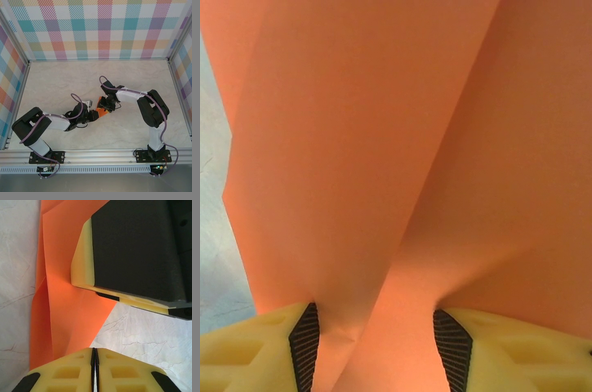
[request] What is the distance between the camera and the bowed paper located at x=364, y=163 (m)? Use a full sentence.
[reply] Seen from the camera, the bowed paper located at x=364, y=163 lies at a depth of 0.070 m.
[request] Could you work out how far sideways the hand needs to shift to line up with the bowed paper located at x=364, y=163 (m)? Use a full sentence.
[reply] Seen from the wrist camera, the bowed paper located at x=364, y=163 is offset from the fingertips by 0.004 m left.
